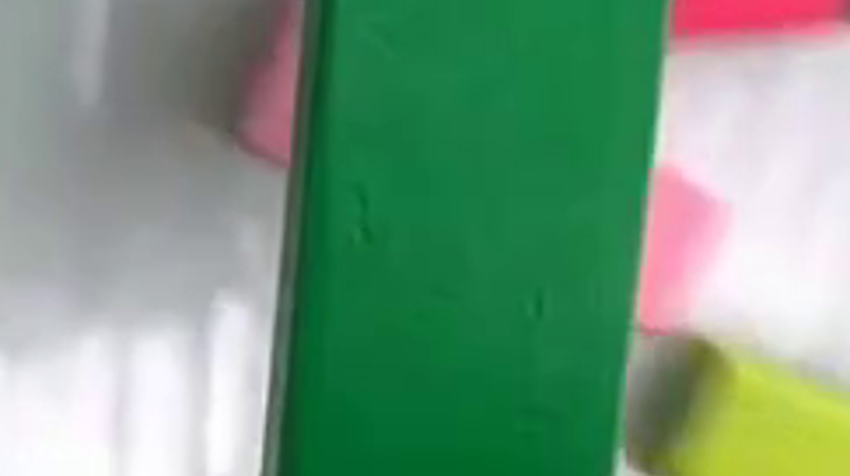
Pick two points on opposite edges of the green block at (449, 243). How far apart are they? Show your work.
Physical size ~ 2.7 cm
Edges: (293, 227), (634, 262)
Size in the image = sqrt((634 - 293)**2 + (262 - 227)**2) = 343 px
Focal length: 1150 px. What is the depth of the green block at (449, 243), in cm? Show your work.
Depth = focal length * physical size / size in the image = 1150 * 2.7 / 343 = 9.1 cm
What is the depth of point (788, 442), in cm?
19.2
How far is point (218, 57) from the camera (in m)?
0.164
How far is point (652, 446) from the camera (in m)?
0.199
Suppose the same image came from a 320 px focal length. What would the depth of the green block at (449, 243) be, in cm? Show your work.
Depth = focal length * physical size / size in the image = 320 * 2.7 / 343 = 2.5 cm
